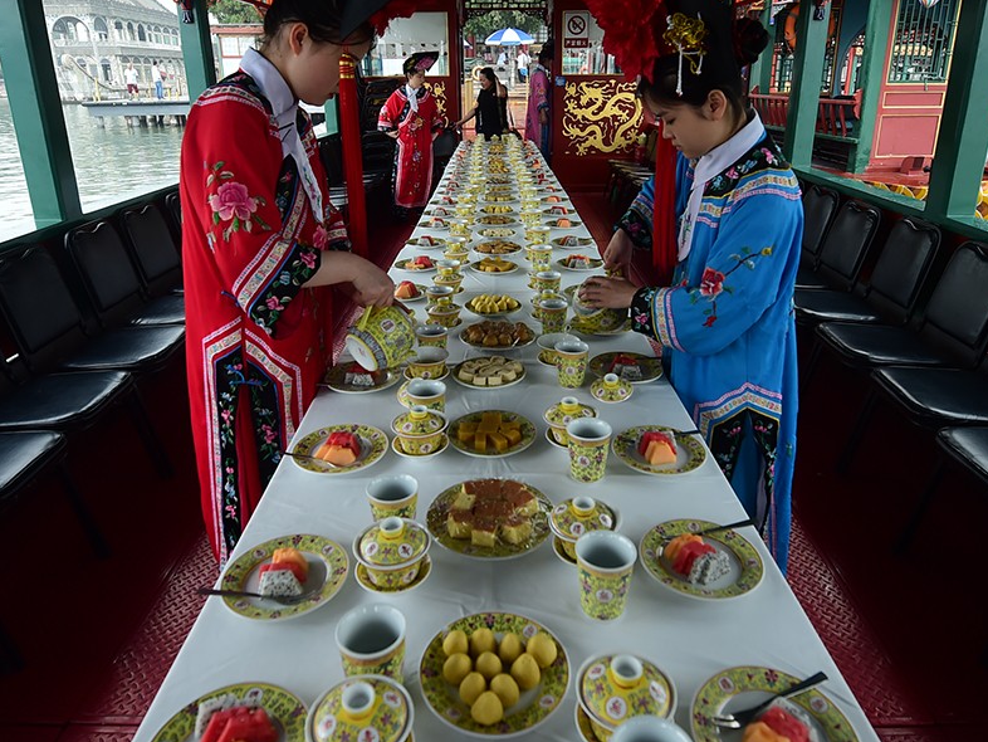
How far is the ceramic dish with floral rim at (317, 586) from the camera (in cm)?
117.9
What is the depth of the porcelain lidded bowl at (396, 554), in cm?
113.7
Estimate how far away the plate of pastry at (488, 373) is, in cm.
194.0
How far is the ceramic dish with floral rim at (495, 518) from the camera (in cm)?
128.8
